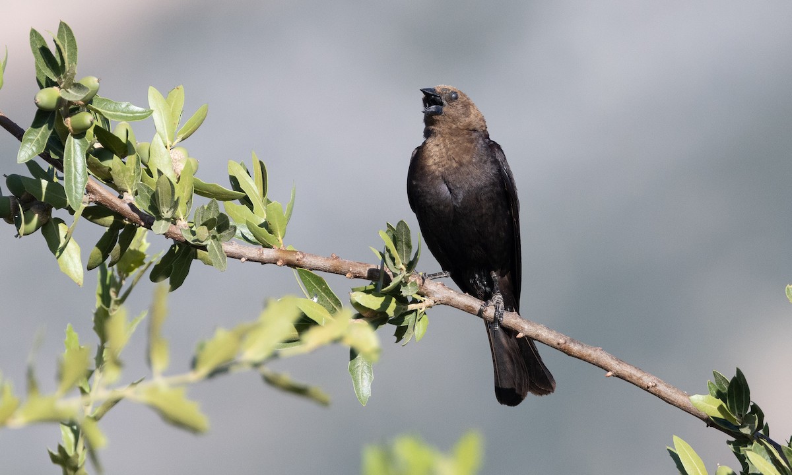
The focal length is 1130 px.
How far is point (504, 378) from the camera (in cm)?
56.9
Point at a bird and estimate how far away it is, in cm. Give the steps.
Pixel: (476, 228)
Endpoints: (433, 88), (521, 401)
Apparent size = sqrt((521 - 433)**2 + (401 - 88)**2) = 325 px
Actual size ~ 17.5 cm
Depth = focal length * actual size / apparent size = 1130 * 17.5 / 325 = 60.8 cm
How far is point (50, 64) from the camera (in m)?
0.333
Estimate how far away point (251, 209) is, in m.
0.394
